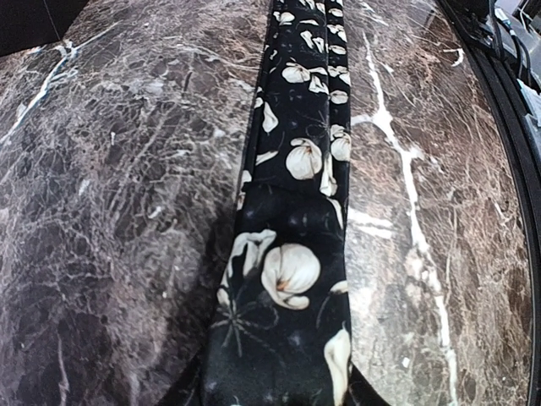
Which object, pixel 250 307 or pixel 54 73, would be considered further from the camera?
pixel 54 73

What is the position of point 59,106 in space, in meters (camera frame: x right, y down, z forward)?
(-0.122, -0.058, 0.138)

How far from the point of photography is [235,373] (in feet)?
0.233

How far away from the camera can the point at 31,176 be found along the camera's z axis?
118mm

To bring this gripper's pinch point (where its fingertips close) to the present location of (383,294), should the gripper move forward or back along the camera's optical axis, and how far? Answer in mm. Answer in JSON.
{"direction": "forward", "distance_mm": 21}

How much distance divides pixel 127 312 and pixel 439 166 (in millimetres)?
175

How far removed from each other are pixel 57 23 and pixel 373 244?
0.870 ft

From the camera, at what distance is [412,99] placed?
169 mm

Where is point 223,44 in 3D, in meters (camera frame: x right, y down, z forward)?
(-0.026, -0.105, 0.171)

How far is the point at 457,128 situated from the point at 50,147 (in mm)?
253

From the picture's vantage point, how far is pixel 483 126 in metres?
0.171

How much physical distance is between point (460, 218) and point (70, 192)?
201 millimetres

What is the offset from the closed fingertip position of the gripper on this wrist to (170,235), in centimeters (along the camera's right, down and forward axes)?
(-4.1, -4.1, 2.2)

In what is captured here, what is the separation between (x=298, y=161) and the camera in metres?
0.131

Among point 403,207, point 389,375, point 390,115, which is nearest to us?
point 389,375

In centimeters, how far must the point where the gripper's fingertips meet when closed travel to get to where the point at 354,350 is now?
3.6

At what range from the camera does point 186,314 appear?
103 mm

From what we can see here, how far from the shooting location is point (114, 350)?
0.304 feet

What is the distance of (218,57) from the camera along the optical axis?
0.164m

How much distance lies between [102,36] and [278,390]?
0.778ft

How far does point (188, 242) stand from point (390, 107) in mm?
141

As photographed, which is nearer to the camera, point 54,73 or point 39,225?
point 39,225

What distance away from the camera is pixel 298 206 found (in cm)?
12.0

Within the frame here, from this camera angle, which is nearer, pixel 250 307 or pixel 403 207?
pixel 250 307

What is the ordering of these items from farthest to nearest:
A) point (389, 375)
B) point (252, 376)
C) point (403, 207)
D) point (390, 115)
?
point (390, 115), point (403, 207), point (389, 375), point (252, 376)

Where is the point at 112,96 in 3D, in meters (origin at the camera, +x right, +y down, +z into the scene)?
(-0.087, -0.062, 0.144)

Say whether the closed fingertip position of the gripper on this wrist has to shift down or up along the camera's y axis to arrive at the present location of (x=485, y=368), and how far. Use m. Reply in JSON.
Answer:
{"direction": "down", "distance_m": 0.029}
